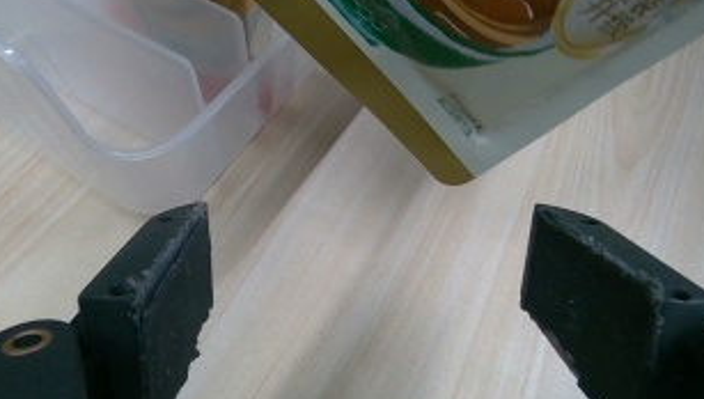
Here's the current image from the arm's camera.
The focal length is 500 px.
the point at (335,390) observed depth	16 centimetres
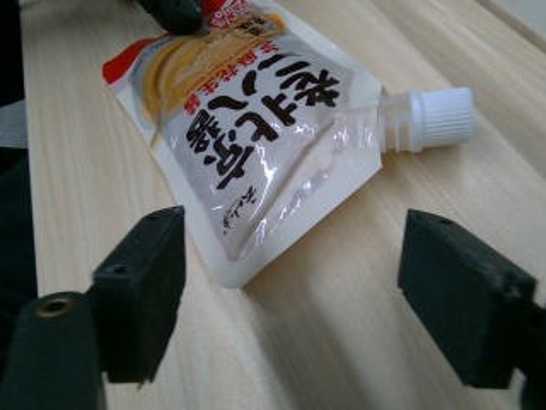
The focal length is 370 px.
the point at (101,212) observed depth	16 centimetres
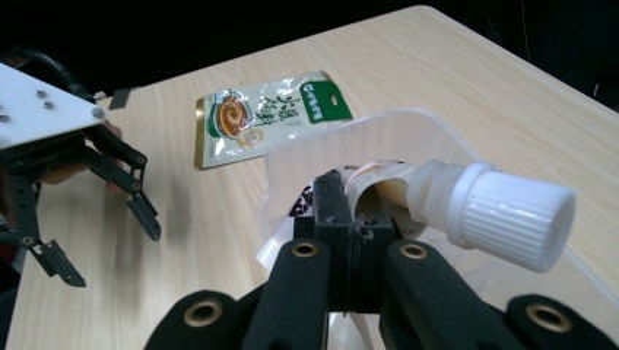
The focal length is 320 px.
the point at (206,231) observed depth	29 centimetres
